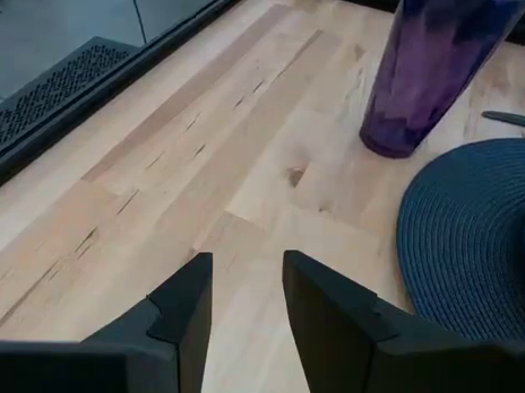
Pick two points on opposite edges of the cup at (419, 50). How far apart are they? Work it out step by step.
Physical span ≈ 7.8 cm
Endpoints: (392, 28), (466, 87)
Span in pixels = √((466 - 392)² + (87 - 28)²) = 95 px
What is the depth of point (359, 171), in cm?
35.9
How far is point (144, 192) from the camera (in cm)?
33.0
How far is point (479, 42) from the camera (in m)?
0.264
